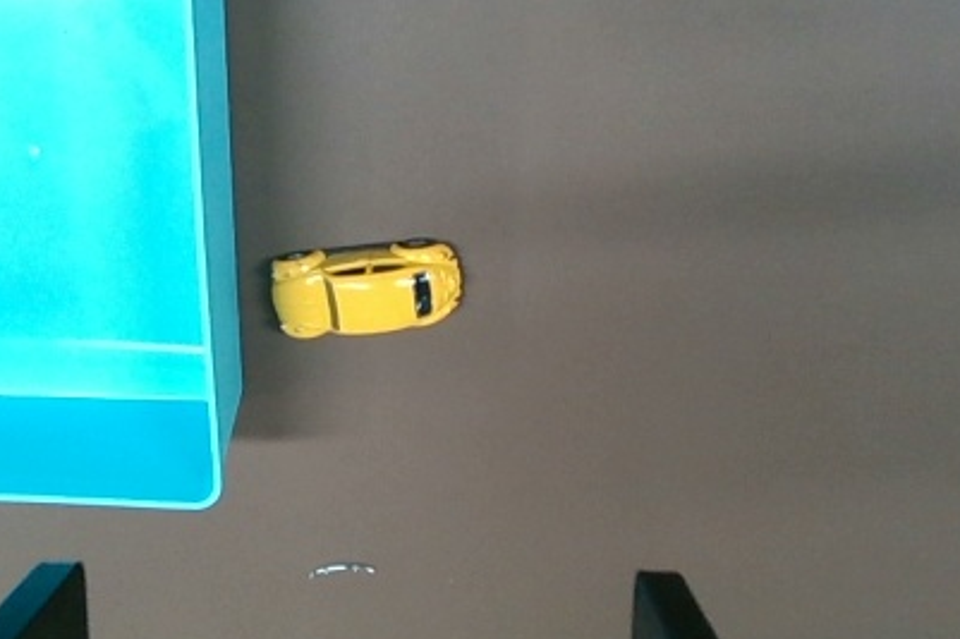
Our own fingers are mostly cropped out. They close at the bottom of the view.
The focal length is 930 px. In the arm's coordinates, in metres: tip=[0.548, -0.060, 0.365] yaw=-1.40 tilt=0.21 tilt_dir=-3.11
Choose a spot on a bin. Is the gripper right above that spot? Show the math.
Bin: pixel (204, 123)
Going straight down, the gripper lands at: (419, 191)
Gap right in the picture: about -0.095 m
Gap up in the picture: about 0.051 m
Picture right, in the arm's axes = (cos(yaw), sin(yaw)) = (cos(-1.40), sin(-1.40)) = (0.170, -0.985)
Picture up, in the arm's axes = (-sin(yaw), cos(yaw)) = (0.985, 0.170)
Move = gap right * picture right + gap up * picture up = -0.095 * (0.170, -0.985) + 0.051 * (0.985, 0.170) = (0.034, 0.102) m
New position = tip + move = (0.548, -0.060) + (0.034, 0.102) = (0.582, 0.042) m
Length of the move = sqrt(0.034^2 + 0.102^2) = 0.108 m
Lined up (within 0.02 m)? 0.108 >= 0.02, so no
